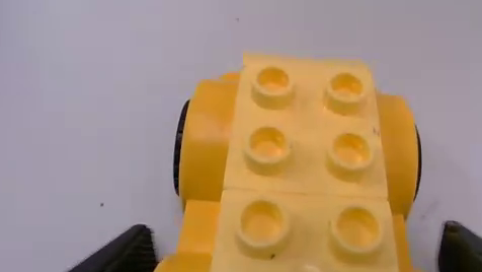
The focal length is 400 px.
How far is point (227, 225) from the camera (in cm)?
6.9
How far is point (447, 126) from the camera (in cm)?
13.8
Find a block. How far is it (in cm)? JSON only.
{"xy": [304, 268], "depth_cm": 6.4}
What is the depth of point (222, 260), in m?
0.065
